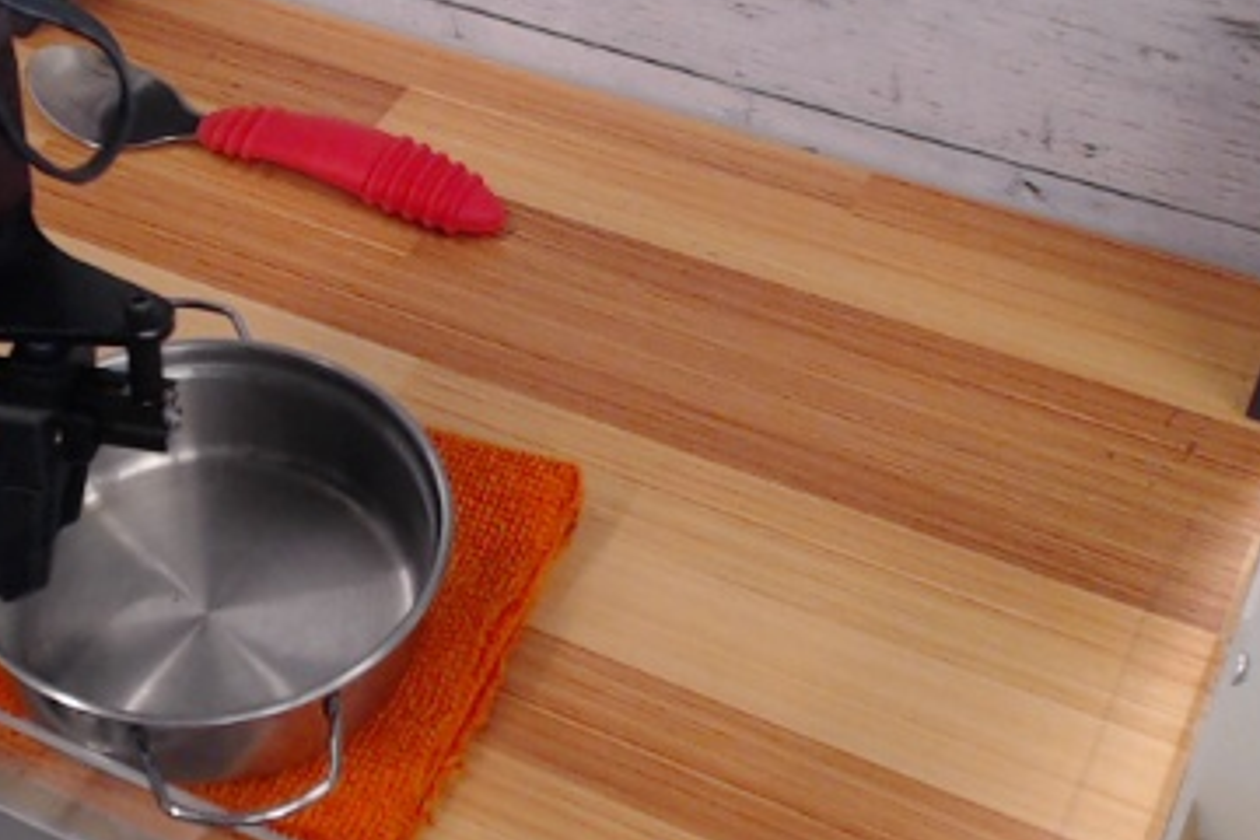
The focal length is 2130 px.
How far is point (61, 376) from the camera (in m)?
0.382
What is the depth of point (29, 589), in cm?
40.8
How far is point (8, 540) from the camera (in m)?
0.399
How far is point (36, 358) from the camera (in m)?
0.383
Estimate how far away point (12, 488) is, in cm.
38.9
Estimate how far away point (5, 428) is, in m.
0.380
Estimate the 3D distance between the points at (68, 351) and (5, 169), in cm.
3.6
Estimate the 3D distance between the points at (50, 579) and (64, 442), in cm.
3.4
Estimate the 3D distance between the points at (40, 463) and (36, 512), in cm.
1.3
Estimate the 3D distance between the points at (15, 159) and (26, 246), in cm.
1.7
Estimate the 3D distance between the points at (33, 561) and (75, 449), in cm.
2.5
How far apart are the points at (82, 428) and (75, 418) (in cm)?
0.3
